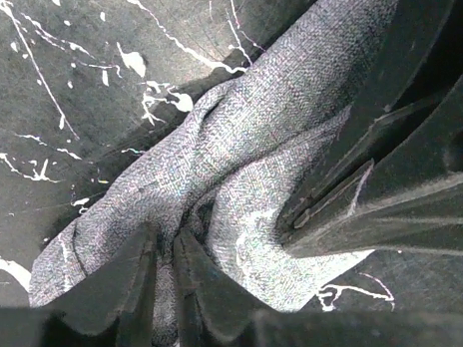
Distance, please: fingertips to the cloth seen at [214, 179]. [mm] Leave out the unit.
25
